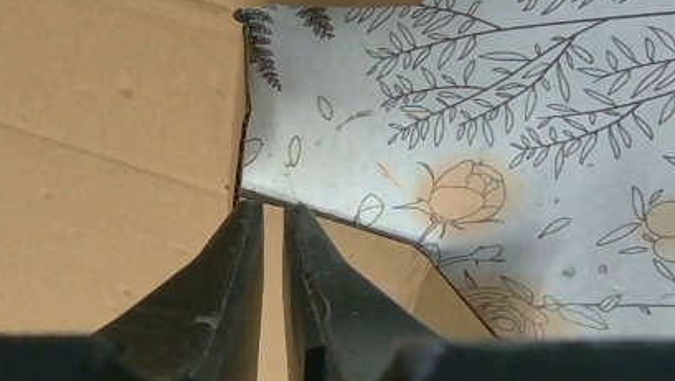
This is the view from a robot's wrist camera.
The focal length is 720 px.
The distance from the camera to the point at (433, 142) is 17.0 cm.
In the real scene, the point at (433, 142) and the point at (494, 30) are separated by 3.0 cm, point to point.
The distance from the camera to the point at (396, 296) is 19.4 cm.
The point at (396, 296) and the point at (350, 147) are 4.4 cm apart.
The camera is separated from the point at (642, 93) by 15.2 cm.
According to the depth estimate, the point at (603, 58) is 15.0 cm from the camera.
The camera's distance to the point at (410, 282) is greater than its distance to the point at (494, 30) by 3.9 cm.
